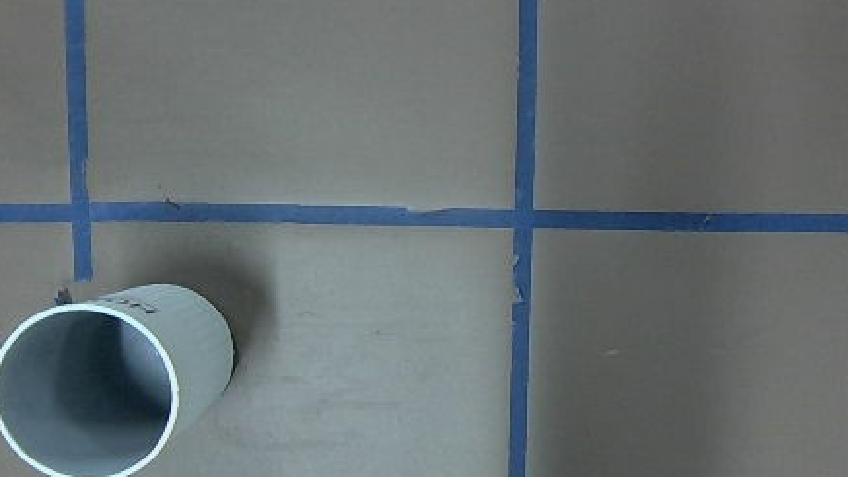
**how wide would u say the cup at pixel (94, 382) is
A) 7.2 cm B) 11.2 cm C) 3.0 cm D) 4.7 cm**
B

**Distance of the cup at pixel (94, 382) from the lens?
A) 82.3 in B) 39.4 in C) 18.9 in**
C

